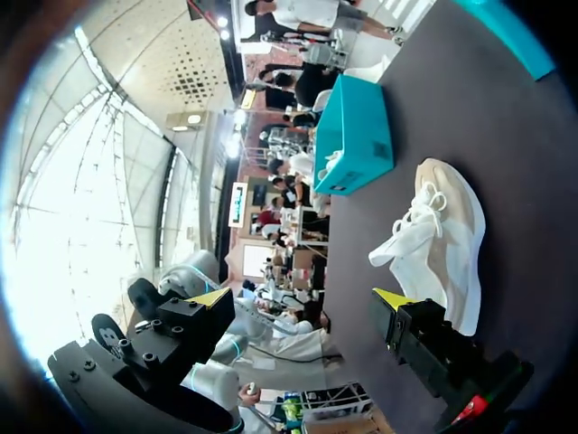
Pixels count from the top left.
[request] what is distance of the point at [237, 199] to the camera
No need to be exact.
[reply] 6.6 m
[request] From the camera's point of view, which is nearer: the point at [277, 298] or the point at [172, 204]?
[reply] the point at [277, 298]
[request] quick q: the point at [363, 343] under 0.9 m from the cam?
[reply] yes
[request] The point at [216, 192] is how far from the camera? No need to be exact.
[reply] 6.4 m
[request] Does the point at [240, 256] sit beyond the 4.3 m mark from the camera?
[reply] yes
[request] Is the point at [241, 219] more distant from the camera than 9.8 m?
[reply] no
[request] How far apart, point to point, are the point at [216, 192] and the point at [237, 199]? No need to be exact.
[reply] 0.9 m
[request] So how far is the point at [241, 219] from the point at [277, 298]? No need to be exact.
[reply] 4.1 m
